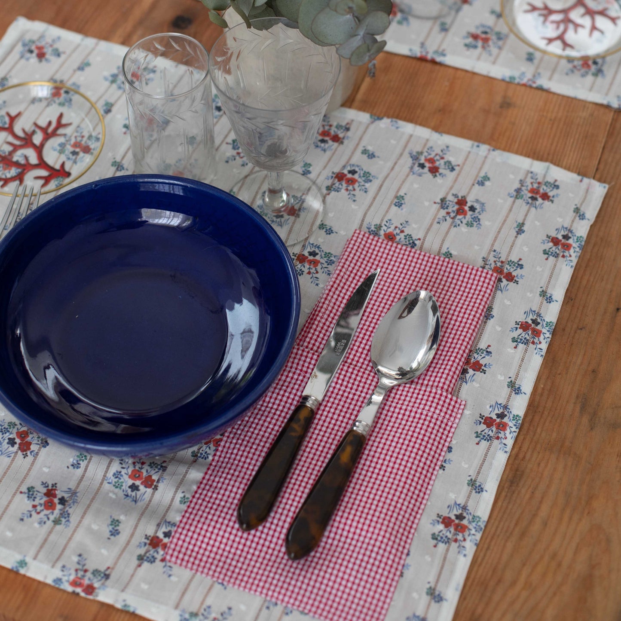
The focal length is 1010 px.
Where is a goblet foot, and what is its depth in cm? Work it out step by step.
Pixel: (292, 209)
Edges: (238, 181), (319, 221)
Span in the image = √((319 − 238)² + (221 − 181)²) = 90 px
Real span ≈ 7.6 cm
Distance from the camera = focal length × real span / span in the image = 1010 × 7.6 / 90 = 85.3 cm
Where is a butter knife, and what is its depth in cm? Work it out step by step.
Pixel: (302, 413)
Edges: (243, 528), (377, 269)
Span in the image = √((377 − 243)² + (528 − 269)²) = 292 px
Real span ≈ 19.9 cm
Distance from the camera = focal length × real span / span in the image = 1010 × 19.9 / 292 = 68.8 cm
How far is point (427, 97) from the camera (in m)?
0.912
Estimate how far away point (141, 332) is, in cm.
73.5
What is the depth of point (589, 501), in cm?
70.6
